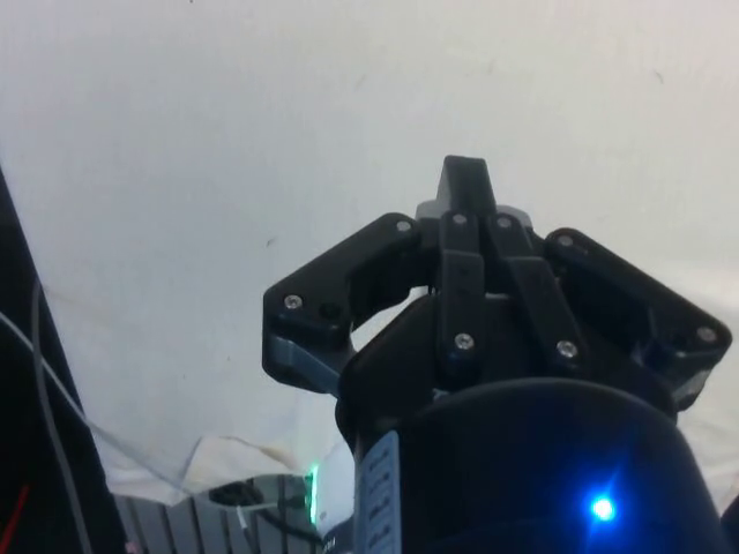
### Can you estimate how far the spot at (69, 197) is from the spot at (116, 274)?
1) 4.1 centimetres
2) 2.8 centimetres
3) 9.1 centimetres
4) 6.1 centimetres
3

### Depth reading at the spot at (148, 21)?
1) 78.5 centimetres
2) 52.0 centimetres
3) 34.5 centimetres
2

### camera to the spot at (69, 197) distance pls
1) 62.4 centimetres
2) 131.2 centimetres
1

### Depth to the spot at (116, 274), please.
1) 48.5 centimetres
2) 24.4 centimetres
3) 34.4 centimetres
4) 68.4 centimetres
4

